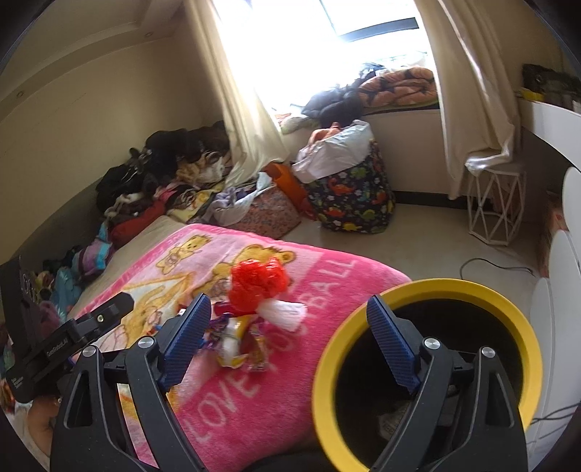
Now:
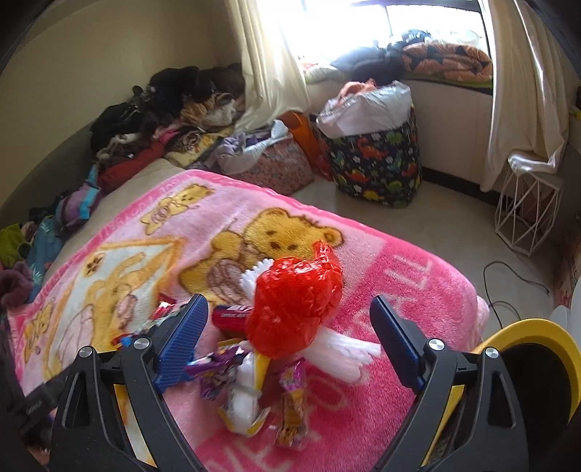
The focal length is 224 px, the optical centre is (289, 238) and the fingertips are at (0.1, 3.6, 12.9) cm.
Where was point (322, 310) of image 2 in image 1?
[264, 284]
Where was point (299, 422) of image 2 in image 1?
[262, 356]
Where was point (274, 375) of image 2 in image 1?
[247, 330]
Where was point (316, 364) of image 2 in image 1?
[270, 320]
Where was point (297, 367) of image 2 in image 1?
[261, 325]
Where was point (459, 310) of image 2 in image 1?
[378, 288]
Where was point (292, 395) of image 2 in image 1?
[256, 339]
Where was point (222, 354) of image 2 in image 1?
[217, 317]
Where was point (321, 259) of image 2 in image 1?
[269, 262]
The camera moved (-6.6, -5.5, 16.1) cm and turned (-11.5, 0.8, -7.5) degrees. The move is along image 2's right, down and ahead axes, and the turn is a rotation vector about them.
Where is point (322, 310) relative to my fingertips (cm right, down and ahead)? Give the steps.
Match in image 1: (264, 284)
Lens distortion: small
With the camera's turn undone = (264, 284) rotated by (11.5, -0.8, 7.5) degrees = (259, 235)
Parallax in y = 235 − 310 = -75 px
Pixels from centre = 235 − 238 = -3 px
Depth = (focal length × move down − pixels from centre × move ahead) ÷ parallax = (224 × (-5.5) − (-3) × 16.1) ÷ (-75) = (-1232 − (-48.3)) ÷ (-75) = -1183.7 ÷ (-75) = 15.8 cm
Right of the camera ≈ 2.4 cm
Down from the camera ≈ 5.3 cm
From the fingertips = (right, down, depth) − fingertips = (2.4, 5.3, 15.8) − (0.1, 3.6, 12.9) = (2.3, 1.7, 2.9) cm
Between the fingers? no
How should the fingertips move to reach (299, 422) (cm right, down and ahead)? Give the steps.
Match in image 1: (262, 356)
Lens distortion: too large to triangulate
Depth ≈ 13.7 cm
Right of the camera ≈ 0.9 cm
Down from the camera ≈ 15.1 cm
From the fingertips = (right, down, depth) − fingertips = (0.9, 15.1, 13.7) − (0.1, 3.6, 12.9) = (0.8, 11.5, 0.8) cm
Between the fingers? no
